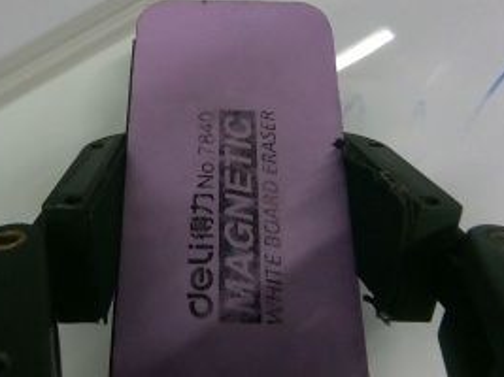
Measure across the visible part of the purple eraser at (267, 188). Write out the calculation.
True size ≈ 4.5 cm
Edge pixels: (125, 188), (346, 188)
Size in pixels = 346 - 125 = 221 px
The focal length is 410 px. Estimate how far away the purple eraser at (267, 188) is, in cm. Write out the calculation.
Distance from the camera = focal length * true size / size in pixels = 410 * 4.5 / 221 = 8.3 cm
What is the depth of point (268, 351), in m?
0.073
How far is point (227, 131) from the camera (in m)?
0.087
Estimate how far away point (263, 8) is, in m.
0.097
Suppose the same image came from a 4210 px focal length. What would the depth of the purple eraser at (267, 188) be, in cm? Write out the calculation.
Distance from the camera = focal length * true size / size in pixels = 4210 * 4.5 / 221 = 85.7 cm
